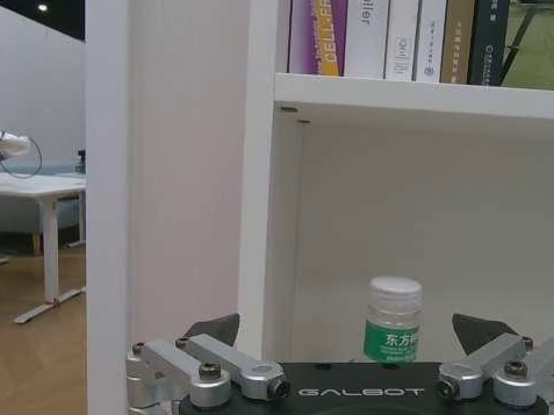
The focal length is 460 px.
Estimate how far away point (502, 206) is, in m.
0.537
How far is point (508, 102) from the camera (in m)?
0.288
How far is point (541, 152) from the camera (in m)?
0.526
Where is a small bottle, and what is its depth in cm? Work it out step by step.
Location: (391, 322)
Opposite edges: (367, 317), (420, 322)
Size in pixels = sqrt((420 - 367)^2 + (322 - 317)^2) = 53 px
Real size ≈ 3.9 cm
Depth = focal length * real size / size in pixels = 460 * 3.9 / 53 = 33.8 cm
